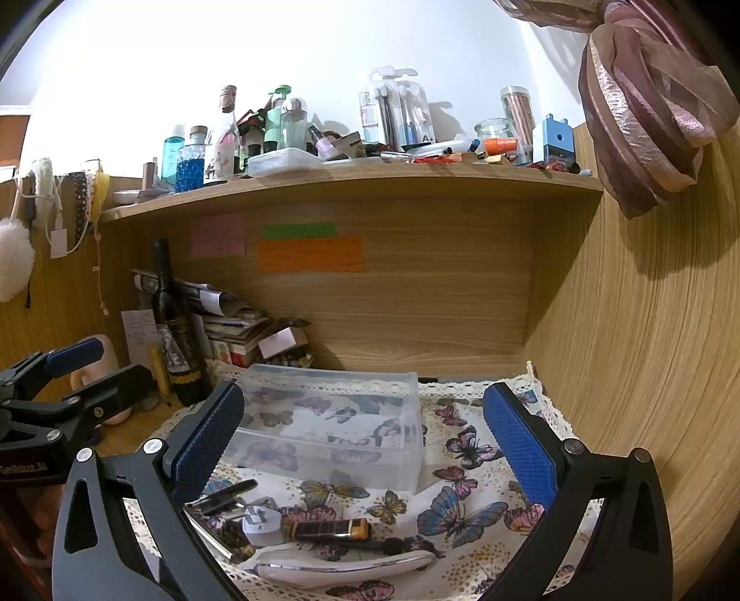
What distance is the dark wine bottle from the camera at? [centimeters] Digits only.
39.1
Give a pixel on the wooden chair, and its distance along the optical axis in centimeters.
No wooden chair visible
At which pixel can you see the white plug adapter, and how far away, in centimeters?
(263, 524), 19.8 cm
